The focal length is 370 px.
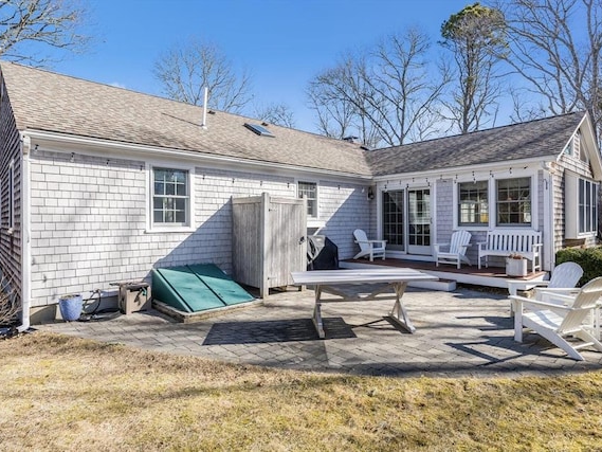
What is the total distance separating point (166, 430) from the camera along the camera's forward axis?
2813 millimetres

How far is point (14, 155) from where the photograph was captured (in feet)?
23.3

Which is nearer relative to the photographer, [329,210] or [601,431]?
[601,431]

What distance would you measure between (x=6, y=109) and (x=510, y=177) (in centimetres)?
1132

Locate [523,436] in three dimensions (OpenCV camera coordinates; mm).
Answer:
(1598, 1512, 2619)

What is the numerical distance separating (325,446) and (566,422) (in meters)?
1.88

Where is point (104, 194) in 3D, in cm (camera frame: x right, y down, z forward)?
(-347, -56, 664)

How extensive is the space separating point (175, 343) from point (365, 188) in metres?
8.34

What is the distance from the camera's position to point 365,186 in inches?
465

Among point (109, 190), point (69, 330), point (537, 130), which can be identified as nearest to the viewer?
point (69, 330)

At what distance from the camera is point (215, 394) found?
3373 mm

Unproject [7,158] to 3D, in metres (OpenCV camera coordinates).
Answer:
(-6.30, -1.46, 8.15)

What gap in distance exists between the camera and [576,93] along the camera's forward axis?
18.4m

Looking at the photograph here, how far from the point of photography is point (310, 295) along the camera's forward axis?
781cm

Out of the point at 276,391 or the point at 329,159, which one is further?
the point at 329,159

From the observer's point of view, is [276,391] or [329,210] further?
[329,210]

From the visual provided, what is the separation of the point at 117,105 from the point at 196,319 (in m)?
5.42

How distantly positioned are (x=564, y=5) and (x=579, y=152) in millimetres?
12662

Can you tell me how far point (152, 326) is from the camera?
18.7 ft

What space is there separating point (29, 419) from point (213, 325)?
2799 millimetres

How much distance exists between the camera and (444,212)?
388 inches

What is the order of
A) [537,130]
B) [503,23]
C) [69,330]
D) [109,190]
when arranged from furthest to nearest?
[503,23] > [537,130] > [109,190] > [69,330]

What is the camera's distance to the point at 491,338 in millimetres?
4831
